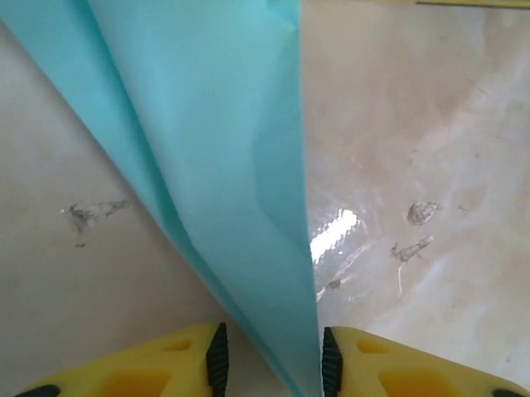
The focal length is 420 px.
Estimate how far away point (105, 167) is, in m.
0.09
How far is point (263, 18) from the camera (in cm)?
9.0
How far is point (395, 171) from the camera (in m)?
0.11
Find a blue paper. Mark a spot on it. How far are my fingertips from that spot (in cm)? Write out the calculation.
Where the fingertips would meet: pixel (276, 345), depth ≈ 9.4 cm
Blue paper: pixel (149, 27), depth ≈ 8.0 cm
Ahead = object depth − fingertip depth = 8.0 − 9.4 = -1.4 cm
Right of the fingertips ≈ -2.4 cm
Down from the fingertips ≈ -6.5 cm
Straight-line distance = √(ahead² + right² + down²) = √((-1.4)² + (-2.4)² + (-6.5)²) = 7.1 cm
